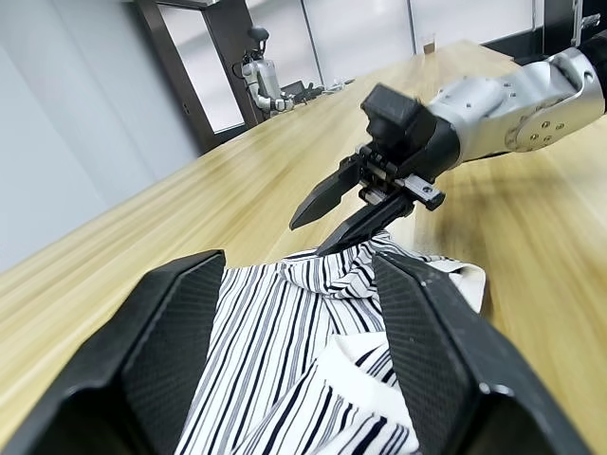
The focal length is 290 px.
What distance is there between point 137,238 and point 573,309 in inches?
26.62

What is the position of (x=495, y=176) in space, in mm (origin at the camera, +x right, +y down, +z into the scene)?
(240, -85, 364)

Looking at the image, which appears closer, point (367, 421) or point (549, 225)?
point (367, 421)

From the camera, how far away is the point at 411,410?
0.071 metres

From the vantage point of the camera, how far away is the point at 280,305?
0.911 ft

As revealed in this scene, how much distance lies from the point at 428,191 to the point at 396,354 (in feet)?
0.629

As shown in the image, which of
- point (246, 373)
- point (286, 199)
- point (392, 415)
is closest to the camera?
point (392, 415)

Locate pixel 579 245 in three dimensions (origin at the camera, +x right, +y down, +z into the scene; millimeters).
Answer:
(224, 1, 234)

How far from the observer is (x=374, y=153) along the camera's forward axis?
0.253m

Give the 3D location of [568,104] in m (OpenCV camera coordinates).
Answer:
(0.232, -0.123, 0.250)

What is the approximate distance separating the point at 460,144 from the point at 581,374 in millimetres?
191

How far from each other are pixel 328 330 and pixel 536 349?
0.449 feet

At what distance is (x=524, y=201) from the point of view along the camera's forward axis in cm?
30.1

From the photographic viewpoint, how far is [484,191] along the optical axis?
34.5 centimetres

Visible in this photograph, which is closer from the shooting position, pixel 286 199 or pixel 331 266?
pixel 331 266

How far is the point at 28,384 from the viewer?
0.985 feet

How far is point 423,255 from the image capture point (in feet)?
0.875

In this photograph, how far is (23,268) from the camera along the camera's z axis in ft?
2.276

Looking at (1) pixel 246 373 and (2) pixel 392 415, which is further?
(1) pixel 246 373

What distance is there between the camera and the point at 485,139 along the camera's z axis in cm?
26.6

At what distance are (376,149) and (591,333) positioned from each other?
19.4 cm

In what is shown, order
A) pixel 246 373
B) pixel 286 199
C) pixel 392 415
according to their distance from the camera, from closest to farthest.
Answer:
1. pixel 392 415
2. pixel 246 373
3. pixel 286 199

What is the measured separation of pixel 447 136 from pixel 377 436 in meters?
0.233
